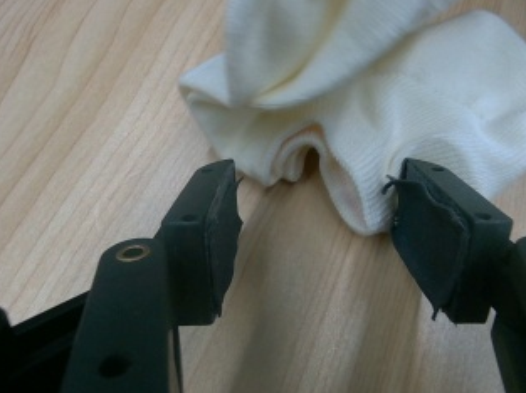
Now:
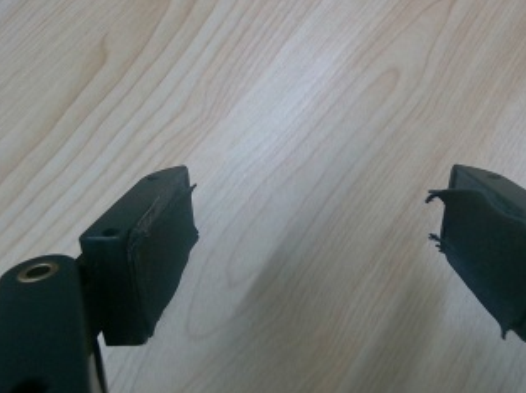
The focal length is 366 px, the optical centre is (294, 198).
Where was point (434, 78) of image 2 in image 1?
out of view
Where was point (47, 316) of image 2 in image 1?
on the gripper
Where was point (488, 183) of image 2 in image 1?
on the gripper
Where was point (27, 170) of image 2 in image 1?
out of view
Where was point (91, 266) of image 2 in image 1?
on the gripper
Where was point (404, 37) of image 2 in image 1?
out of view
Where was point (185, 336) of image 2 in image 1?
out of view
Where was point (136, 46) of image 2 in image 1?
out of view
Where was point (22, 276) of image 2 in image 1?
on the gripper
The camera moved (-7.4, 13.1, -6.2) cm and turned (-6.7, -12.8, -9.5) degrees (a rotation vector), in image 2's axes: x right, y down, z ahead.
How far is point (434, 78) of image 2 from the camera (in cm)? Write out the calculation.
Same point in image 1: out of view, so can't triangulate
Depth by eye: about 14.5 cm
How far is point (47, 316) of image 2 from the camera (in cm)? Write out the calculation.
Same point in image 1: it moves with the camera, so can't triangulate
Depth by eye: about 5.8 cm
